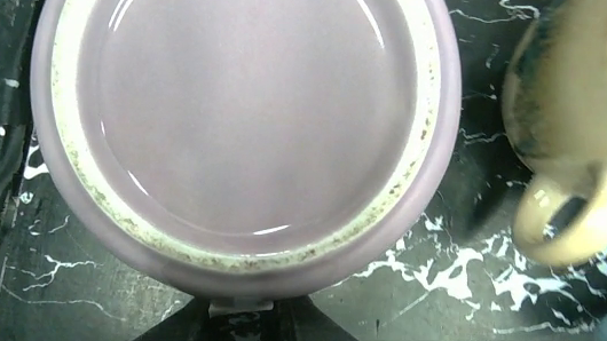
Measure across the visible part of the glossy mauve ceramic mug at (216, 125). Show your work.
Physical size ≈ 7.8 cm
Endpoints: (36, 125), (457, 125)
Apparent size = 457 − 36 = 421 px
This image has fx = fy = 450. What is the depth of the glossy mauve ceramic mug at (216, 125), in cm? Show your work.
Distance from the camera = focal length × physical size / apparent size = 450 × 7.8 / 421 = 8.3 cm
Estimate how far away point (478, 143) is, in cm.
24.2
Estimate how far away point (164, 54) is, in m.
0.088
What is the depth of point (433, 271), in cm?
24.3
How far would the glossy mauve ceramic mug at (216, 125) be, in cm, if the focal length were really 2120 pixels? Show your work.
Distance from the camera = focal length × physical size / apparent size = 2120 × 7.8 / 421 = 39.3 cm
